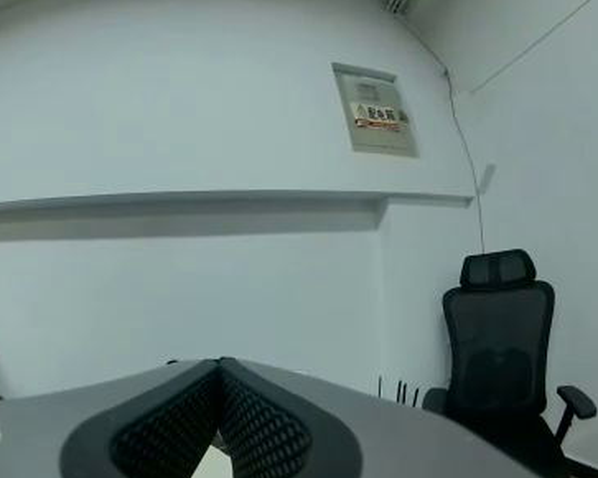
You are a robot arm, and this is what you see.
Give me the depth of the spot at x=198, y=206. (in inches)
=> 40 in.
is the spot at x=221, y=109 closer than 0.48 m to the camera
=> No.
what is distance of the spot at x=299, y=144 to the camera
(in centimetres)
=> 105 cm.
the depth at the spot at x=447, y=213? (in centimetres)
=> 138 cm.
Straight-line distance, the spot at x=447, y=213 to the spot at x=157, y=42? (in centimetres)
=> 175 cm.
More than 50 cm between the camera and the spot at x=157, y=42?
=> Yes.
